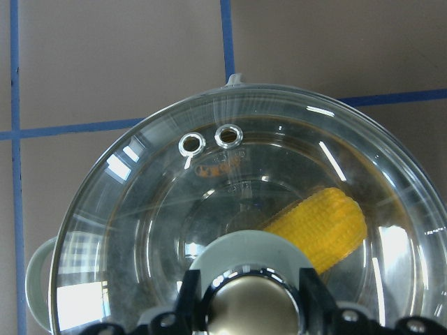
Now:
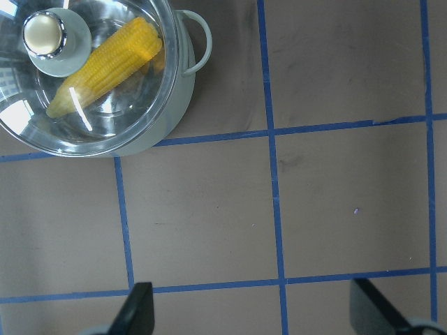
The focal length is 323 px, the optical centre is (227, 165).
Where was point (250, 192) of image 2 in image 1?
out of view
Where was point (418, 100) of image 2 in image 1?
out of view
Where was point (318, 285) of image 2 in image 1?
out of view
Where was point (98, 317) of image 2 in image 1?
out of view
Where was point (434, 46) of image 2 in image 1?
out of view
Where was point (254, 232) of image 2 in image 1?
out of view
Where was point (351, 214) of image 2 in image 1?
out of view
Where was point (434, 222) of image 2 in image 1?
out of view
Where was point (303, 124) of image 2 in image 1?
out of view
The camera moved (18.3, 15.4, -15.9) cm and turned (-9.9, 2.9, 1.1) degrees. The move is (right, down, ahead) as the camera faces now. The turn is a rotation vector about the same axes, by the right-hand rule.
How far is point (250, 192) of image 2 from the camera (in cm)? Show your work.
Same point in image 1: out of view, so can't triangulate
Depth ≈ 50.4 cm
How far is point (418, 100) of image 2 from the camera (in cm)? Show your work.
Same point in image 1: out of view, so can't triangulate
Depth ≈ 47.9 cm
